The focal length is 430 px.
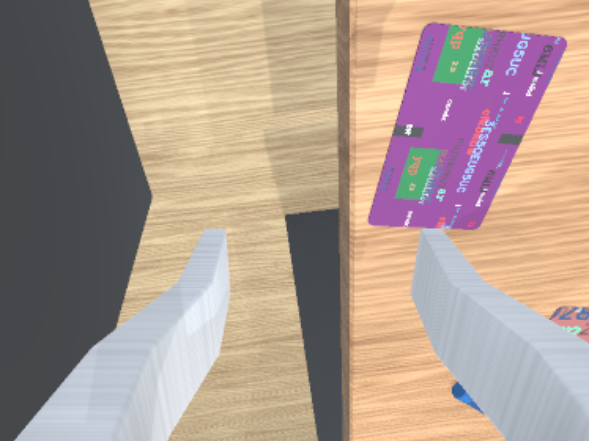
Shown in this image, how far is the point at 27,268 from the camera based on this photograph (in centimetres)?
54.8

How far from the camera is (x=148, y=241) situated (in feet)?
4.08

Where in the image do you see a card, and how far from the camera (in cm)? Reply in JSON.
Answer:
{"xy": [460, 123], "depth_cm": 16.8}

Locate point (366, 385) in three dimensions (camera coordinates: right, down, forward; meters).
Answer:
(0.044, 0.103, 0.275)

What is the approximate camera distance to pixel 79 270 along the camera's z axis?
68.9 cm

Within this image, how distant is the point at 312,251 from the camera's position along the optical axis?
1107mm

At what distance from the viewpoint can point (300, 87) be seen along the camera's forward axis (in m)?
1.01

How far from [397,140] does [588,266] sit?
0.14m

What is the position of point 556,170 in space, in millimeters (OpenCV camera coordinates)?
(113, -22, 189)

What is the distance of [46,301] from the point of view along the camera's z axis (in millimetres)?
584

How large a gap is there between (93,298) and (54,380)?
16.9 cm

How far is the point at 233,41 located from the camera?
3.063 ft

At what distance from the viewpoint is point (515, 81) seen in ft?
0.53
